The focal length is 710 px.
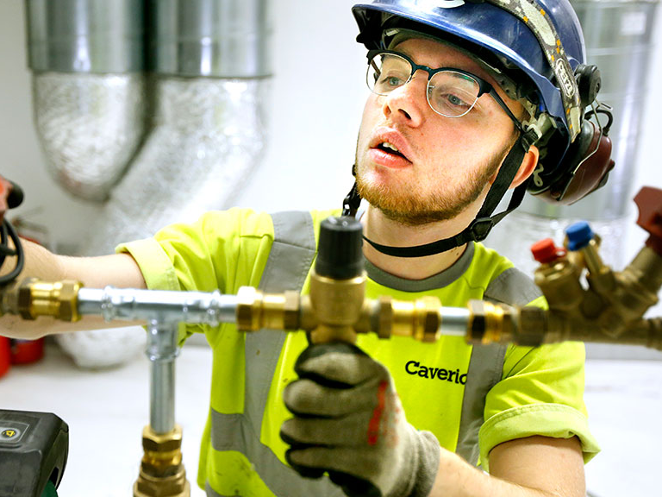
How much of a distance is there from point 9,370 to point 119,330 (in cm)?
45

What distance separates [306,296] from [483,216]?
0.48 m

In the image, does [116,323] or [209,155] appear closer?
[116,323]

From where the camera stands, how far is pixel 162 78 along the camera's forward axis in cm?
218

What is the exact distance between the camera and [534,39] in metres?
1.07

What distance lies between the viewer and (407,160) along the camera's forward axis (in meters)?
1.07

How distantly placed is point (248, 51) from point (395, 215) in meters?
1.21

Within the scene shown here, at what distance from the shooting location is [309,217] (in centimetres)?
121

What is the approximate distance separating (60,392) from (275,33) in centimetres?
141

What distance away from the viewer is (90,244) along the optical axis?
2374 millimetres

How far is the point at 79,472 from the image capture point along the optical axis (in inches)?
76.6

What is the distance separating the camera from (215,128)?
85.0 inches

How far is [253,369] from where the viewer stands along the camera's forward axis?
1.16 m

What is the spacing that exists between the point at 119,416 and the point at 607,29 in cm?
186

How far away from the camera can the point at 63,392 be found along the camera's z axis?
231 cm

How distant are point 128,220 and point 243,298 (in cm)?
164

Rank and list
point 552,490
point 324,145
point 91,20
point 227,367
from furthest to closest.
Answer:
point 324,145, point 91,20, point 227,367, point 552,490

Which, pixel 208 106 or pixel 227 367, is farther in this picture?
pixel 208 106

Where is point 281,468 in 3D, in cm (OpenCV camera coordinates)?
(-8, 36, 115)

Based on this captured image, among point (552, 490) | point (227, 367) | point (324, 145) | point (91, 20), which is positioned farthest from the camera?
point (324, 145)

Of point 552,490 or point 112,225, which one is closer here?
point 552,490

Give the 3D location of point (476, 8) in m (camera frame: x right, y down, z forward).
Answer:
(0.21, -0.35, 1.06)

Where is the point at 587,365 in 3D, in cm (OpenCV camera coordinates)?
(99, 45, 281)
